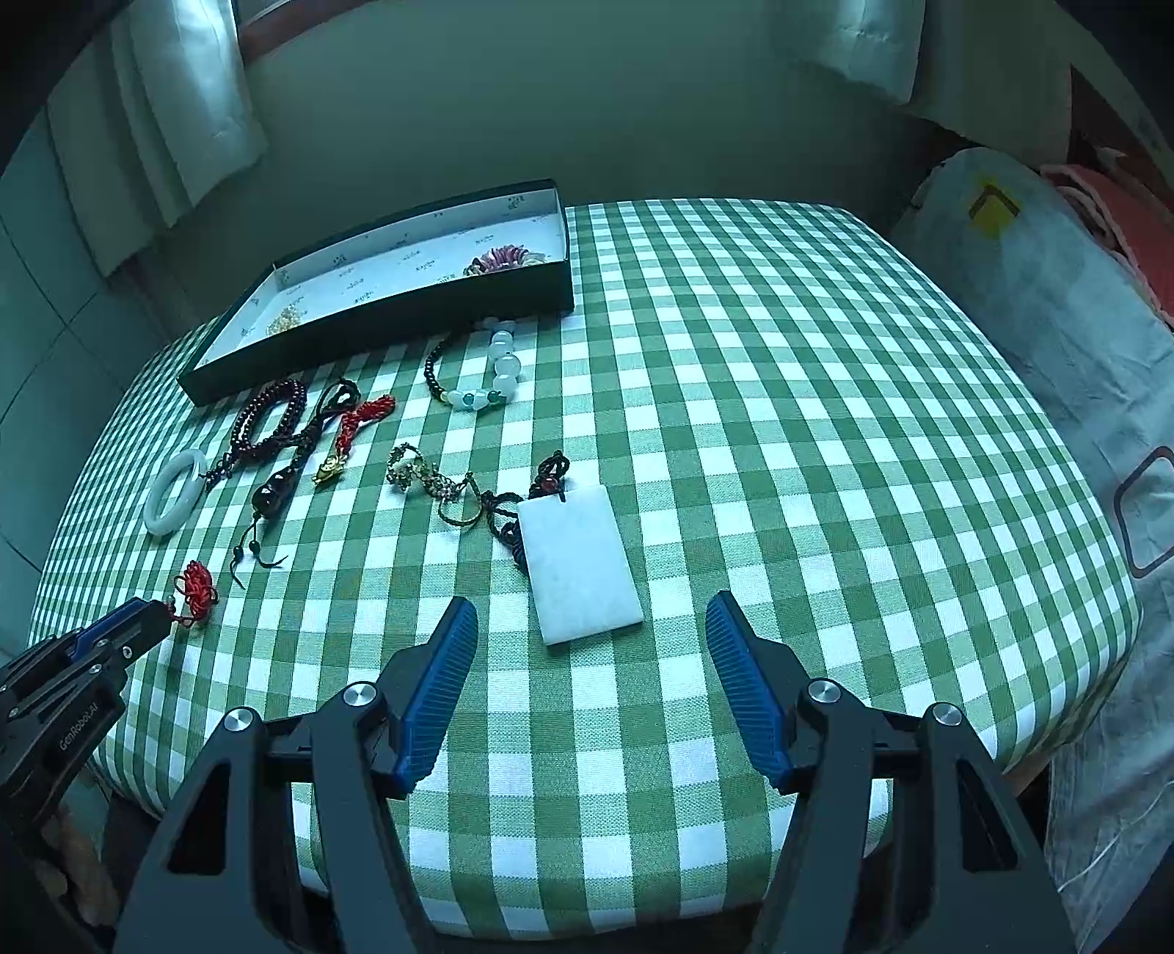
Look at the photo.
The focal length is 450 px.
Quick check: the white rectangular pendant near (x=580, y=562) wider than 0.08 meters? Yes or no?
no
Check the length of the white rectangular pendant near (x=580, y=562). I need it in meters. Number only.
0.05
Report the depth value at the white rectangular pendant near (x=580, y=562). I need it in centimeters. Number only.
15
